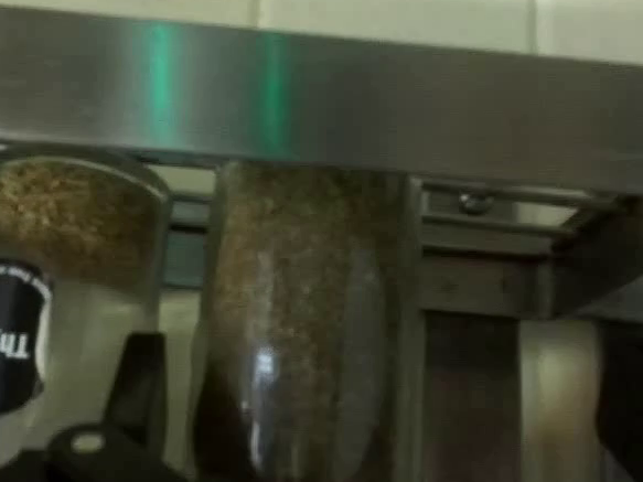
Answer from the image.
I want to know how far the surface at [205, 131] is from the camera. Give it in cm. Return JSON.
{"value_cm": 13.4}
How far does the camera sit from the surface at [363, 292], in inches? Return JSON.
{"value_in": 5.7}
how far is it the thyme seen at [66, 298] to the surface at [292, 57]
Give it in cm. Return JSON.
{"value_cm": 6.4}
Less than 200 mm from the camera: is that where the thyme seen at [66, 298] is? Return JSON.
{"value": true}
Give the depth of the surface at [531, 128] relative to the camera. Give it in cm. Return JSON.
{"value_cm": 14.3}
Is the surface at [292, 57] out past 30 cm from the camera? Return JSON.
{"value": false}
